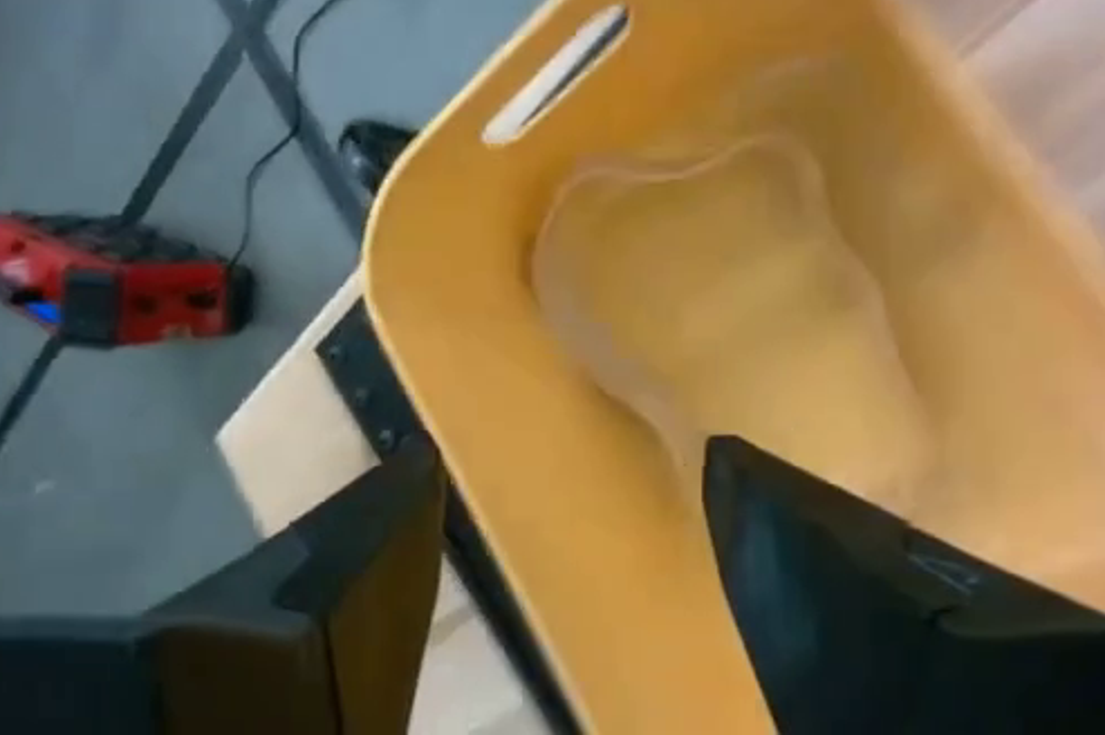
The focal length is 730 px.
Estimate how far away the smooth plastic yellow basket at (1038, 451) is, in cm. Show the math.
Real size ≈ 16.3 cm
Edges: (472, 506), (1055, 199)
Size in the image = √((1055 − 472)² + (506 − 199)²) = 659 px
Depth = focal length × real size ÷ size in the image = 730 × 16.3 ÷ 659 = 18.1 cm
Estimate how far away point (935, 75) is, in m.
0.187
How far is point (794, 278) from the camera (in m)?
0.207
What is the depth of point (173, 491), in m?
1.881
